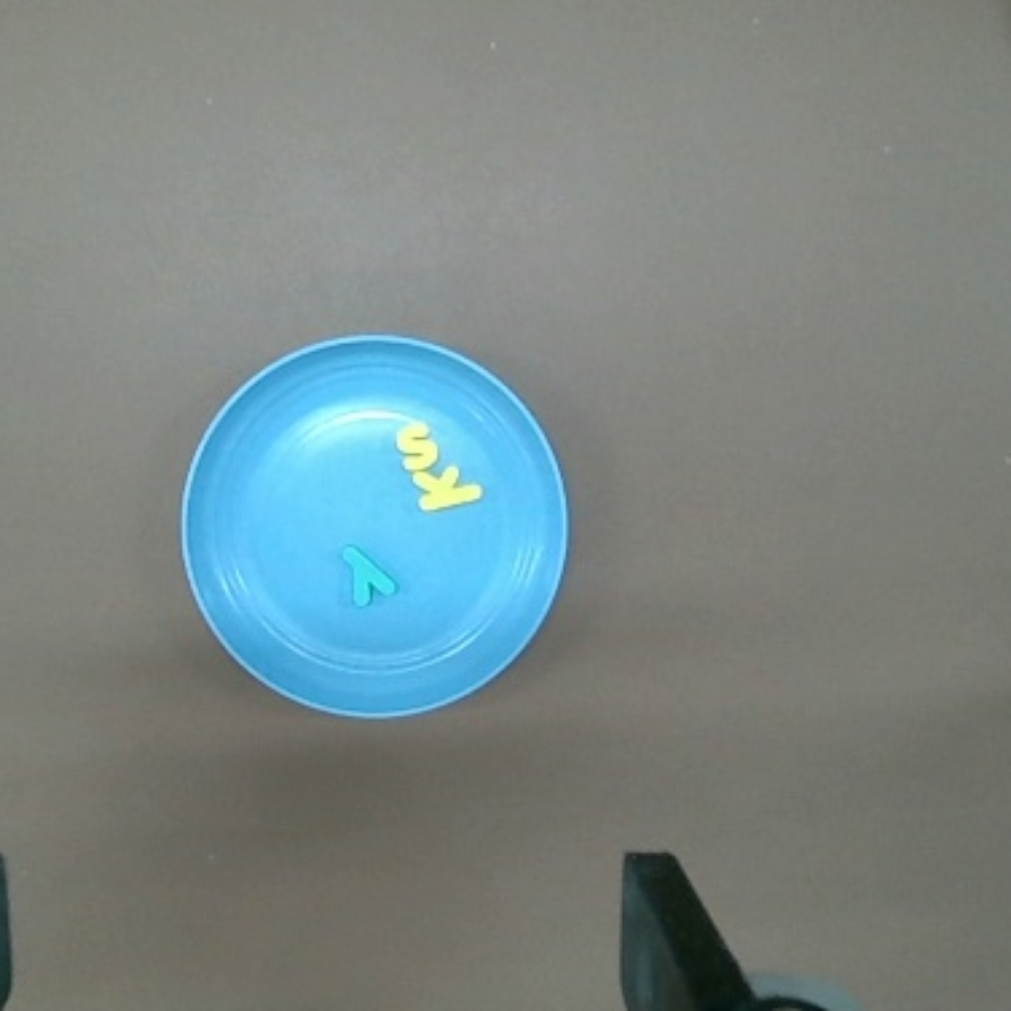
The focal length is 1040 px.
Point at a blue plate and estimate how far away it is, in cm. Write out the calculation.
Position in the image: (371, 486)
Edges: (239, 390), (510, 662)
Size in the image = sqrt((510 - 239)^2 + (662 - 390)^2) = 384 px
Real size ≈ 19.6 cm
Distance from the camera = focal length * real size / size in the image = 1040 * 19.6 / 384 = 53.1 cm
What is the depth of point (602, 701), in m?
0.561
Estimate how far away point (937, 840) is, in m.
0.568
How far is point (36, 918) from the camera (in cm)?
56.9
